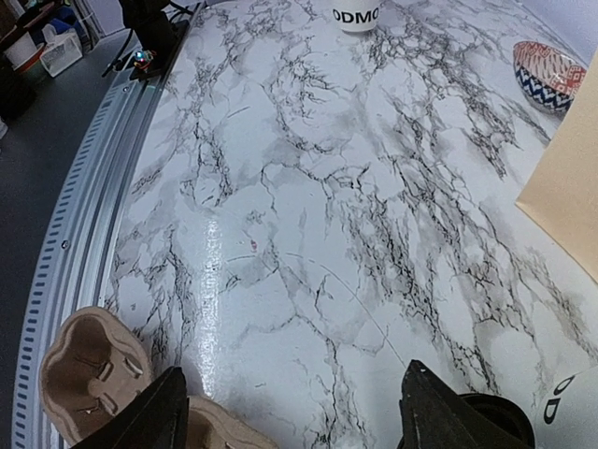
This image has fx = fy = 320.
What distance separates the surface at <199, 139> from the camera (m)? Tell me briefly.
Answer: The surface at <199, 139> sits 0.344 meters from the camera.
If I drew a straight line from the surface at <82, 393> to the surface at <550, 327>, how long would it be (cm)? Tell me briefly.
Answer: The surface at <550, 327> lies at a distance from the surface at <82, 393> of about 38.2 centimeters.
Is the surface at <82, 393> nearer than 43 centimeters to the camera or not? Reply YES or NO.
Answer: YES
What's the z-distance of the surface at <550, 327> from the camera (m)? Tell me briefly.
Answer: The camera sees the surface at <550, 327> at a depth of 0.187 meters.
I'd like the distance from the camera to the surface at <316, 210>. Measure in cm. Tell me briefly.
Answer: The estimated depth of the surface at <316, 210> from the camera is 27.4 centimeters.
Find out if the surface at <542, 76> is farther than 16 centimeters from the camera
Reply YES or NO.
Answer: YES
